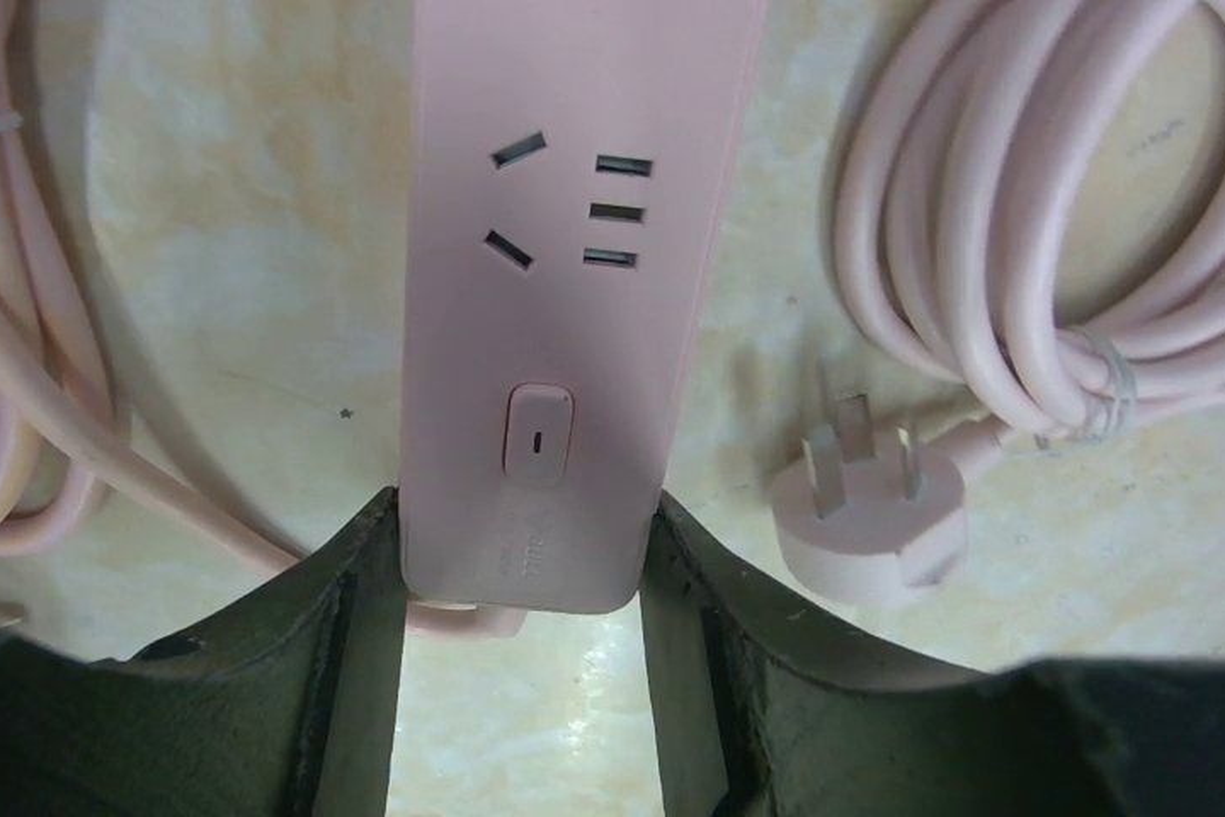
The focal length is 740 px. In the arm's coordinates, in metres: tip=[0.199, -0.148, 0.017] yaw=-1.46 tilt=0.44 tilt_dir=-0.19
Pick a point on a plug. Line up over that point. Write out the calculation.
Plug: at (866, 501)
Spot straight below the gripper: (525, 504)
Offset right in the picture ≈ 0.062 m
Offset up in the picture ≈ 0.007 m
Picture right, in the arm's axes = (cos(yaw), sin(yaw)) = (cos(-1.46), sin(-1.46)) = (0.111, -0.994)
Picture up, in the arm's axes = (-sin(yaw), cos(yaw)) = (0.994, 0.111)
Move = offset right × picture right + offset up × picture up = 0.062 × (0.111, -0.994) + 0.007 × (0.994, 0.111) = (0.014, -0.061) m
New position = tip + move = (0.199, -0.148) + (0.014, -0.061) = (0.213, -0.209) m
Distance to move = √(0.014² + (-0.061)²) = 0.063 m
Lined up before the move (within 0.02 m)? 0.063 ≥ 0.02, so no
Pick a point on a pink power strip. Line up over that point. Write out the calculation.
Pink power strip: at (581, 92)
Spot straight below the gripper: (525, 504)
Offset right in the picture ≈ 0.003 m
Offset up in the picture ≈ 0.078 m
Picture right, in the arm's axes = (cos(yaw), sin(yaw)) = (cos(-1.46), sin(-1.46)) = (0.111, -0.994)
Picture up, in the arm's axes = (-sin(yaw), cos(yaw)) = (0.994, 0.111)
Move = offset right × picture right + offset up × picture up = 0.003 × (0.111, -0.994) + 0.078 × (0.994, 0.111) = (0.078, 0.006) m
New position = tip + move = (0.199, -0.148) + (0.078, 0.006) = (0.277, -0.142) m
Distance to move = √(0.078² + 0.006²) = 0.078 m
Lined up before the move (within 0.02 m)? 0.078 ≥ 0.02, so no
